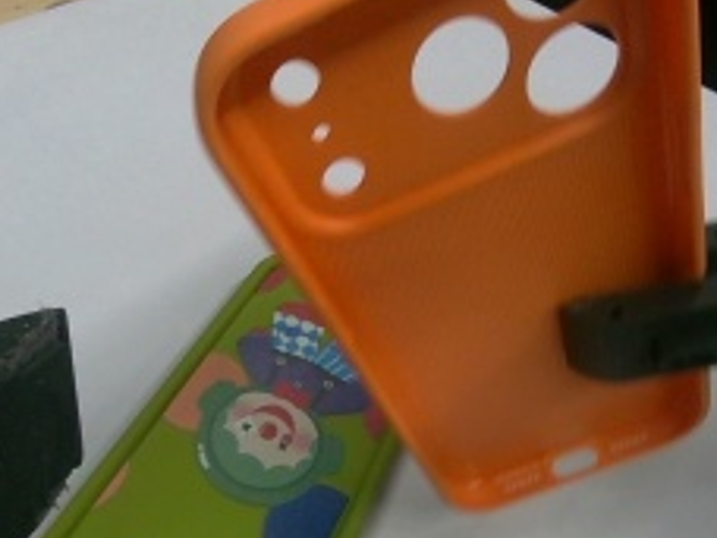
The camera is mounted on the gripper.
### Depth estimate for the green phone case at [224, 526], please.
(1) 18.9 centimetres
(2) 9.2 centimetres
1

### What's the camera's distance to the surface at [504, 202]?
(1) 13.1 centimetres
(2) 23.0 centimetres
1

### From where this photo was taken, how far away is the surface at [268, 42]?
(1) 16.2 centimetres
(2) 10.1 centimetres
2

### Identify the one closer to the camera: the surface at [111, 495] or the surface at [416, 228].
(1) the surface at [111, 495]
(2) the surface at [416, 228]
2

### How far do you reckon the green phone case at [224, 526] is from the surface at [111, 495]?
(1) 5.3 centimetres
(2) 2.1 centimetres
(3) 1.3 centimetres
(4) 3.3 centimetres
4

